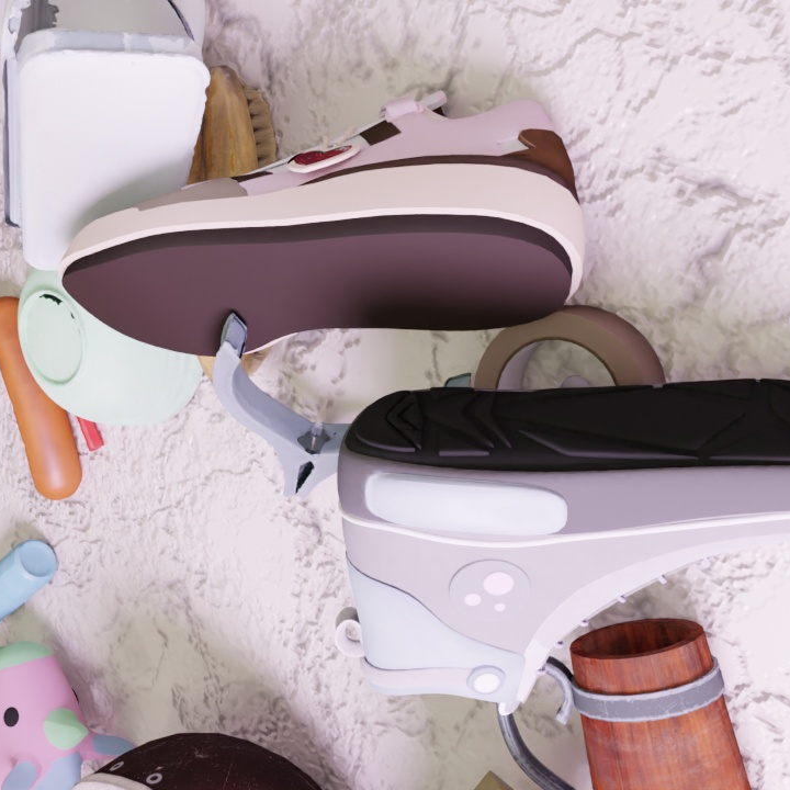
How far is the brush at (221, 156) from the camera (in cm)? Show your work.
Edges: (255, 90), (245, 371)
Real span parallel to the image plane ~ 17.5 cm
Span in the image = sqrt((255 - 245)**2 + (371 - 90)**2) = 281 px
Focal length ~ 1010 px
Depth = focal length * real span / span in the image = 1010 * 17.5 / 281 = 62.9 cm
